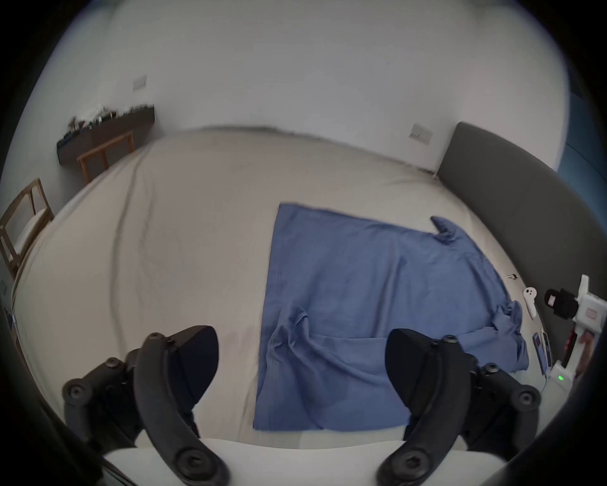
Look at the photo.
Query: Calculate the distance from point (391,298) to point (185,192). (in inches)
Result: 20.1
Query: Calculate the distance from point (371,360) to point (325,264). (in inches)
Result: 6.6
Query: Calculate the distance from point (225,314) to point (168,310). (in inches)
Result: 3.3
